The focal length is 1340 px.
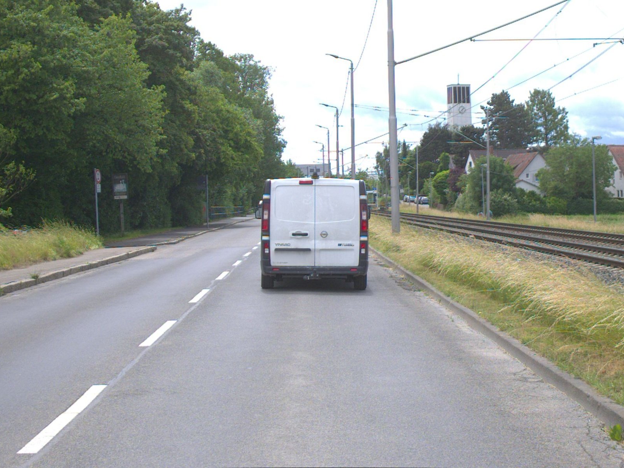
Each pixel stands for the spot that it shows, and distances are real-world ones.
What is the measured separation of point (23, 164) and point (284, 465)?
136 feet

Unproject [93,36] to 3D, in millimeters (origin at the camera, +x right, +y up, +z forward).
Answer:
(-8926, 8006, 54548)

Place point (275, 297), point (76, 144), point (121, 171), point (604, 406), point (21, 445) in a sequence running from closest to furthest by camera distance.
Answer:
point (21, 445) → point (604, 406) → point (275, 297) → point (76, 144) → point (121, 171)

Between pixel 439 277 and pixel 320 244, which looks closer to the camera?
pixel 320 244

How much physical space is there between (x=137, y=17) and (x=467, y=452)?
190 feet

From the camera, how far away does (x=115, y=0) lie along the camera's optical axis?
63.4 meters

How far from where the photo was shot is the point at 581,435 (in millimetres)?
8786

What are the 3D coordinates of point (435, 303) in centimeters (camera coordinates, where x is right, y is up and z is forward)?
(188, -105, 2042)

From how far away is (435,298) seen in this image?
21.5m

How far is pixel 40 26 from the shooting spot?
51.2 meters

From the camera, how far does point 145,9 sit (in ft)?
212

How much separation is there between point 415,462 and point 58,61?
45.8 meters

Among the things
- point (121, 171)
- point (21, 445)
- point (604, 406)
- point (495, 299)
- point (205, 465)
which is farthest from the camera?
point (121, 171)

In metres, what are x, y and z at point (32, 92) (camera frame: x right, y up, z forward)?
(-11.75, 5.93, 56.30)

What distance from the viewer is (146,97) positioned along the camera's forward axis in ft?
177

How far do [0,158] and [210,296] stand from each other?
2654 cm

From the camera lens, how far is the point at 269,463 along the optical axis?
7.87 metres

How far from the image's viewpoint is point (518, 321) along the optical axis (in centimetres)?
1526

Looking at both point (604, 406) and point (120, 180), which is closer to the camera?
point (604, 406)

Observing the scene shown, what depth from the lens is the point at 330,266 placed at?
71.9 ft

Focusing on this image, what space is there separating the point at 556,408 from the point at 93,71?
1792 inches

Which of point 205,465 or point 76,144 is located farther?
point 76,144

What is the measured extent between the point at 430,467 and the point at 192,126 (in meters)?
62.5
